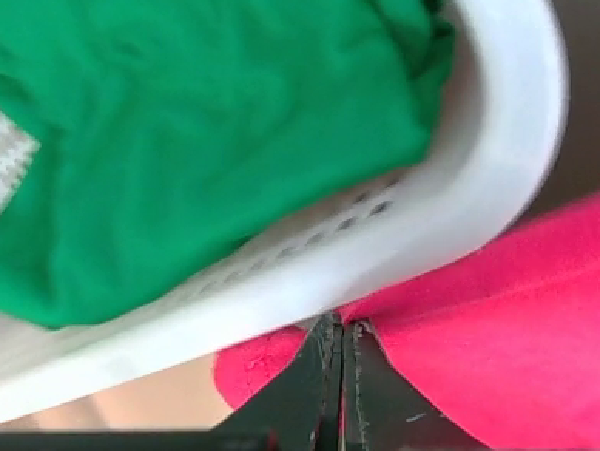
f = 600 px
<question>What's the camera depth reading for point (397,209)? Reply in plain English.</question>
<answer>From the look of it, point (397,209) is 0.137 m from the camera.</answer>
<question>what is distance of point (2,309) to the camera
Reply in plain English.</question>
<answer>From the look of it, point (2,309) is 0.232 m from the camera.</answer>
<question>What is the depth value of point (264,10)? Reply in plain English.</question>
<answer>The estimated depth of point (264,10) from the camera is 0.191 m.</answer>
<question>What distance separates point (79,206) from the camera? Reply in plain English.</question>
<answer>The distance from the camera to point (79,206) is 0.227 m.</answer>
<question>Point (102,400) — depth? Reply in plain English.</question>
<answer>The range from the camera to point (102,400) is 0.319 m.</answer>
